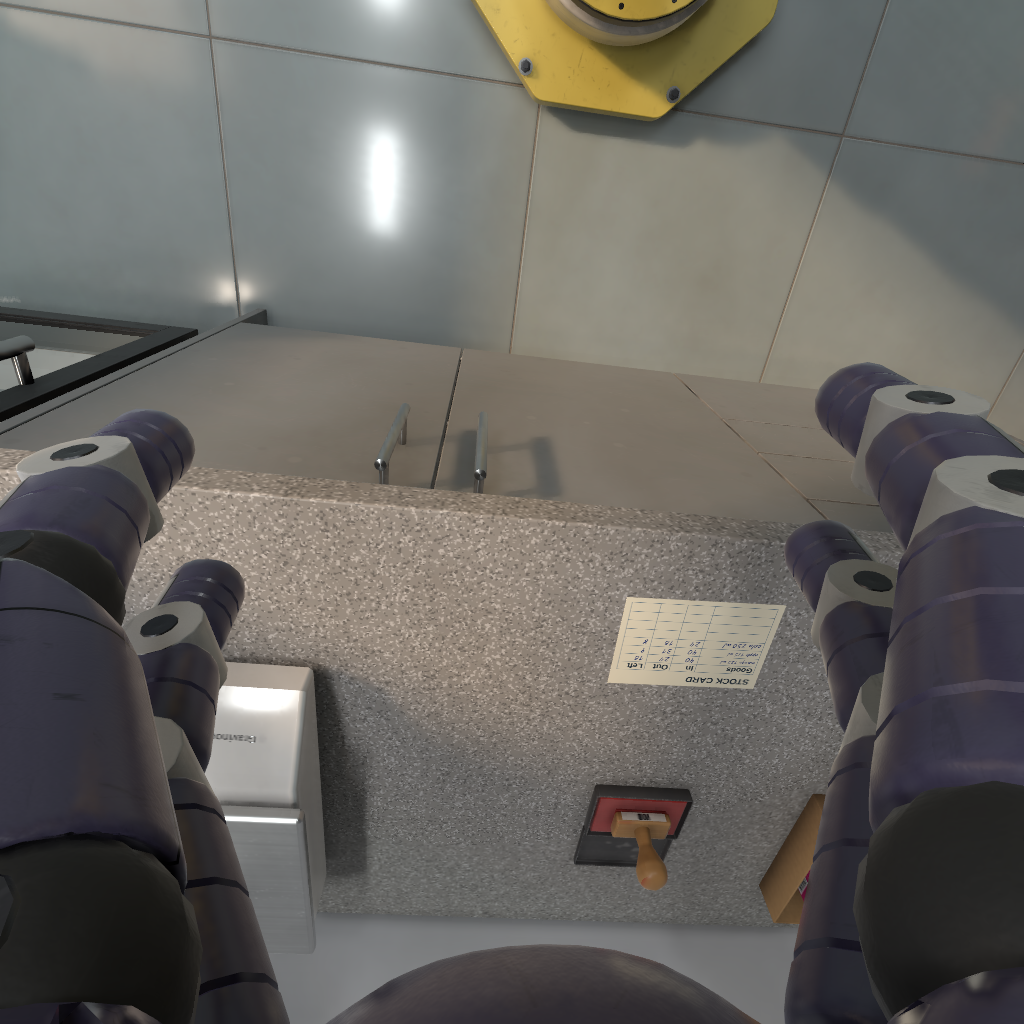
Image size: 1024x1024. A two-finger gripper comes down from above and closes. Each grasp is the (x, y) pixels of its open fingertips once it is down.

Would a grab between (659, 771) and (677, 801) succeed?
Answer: No

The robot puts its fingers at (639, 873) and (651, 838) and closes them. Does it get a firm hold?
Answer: Yes

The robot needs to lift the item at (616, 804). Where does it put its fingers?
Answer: [[628, 856], [665, 857]]

